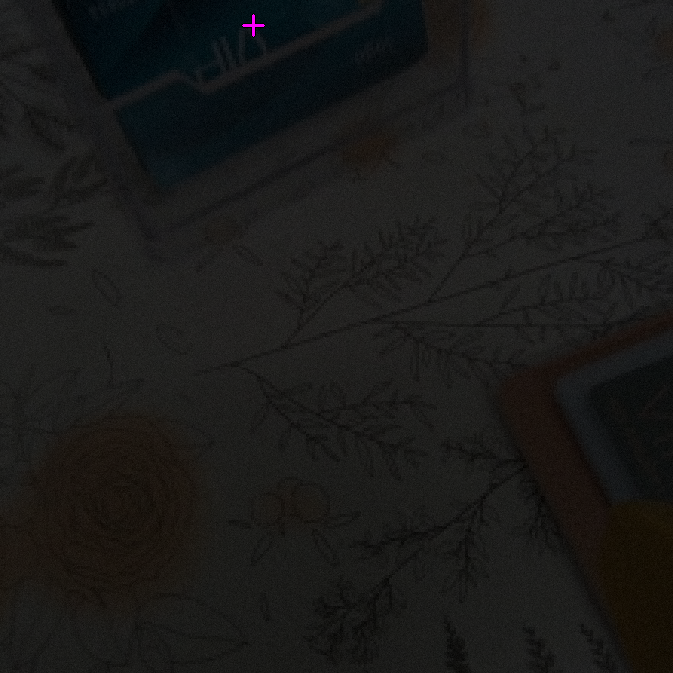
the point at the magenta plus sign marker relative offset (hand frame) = left: 0.9 cm, up: 6.6 cm, forward: 10.5 cm
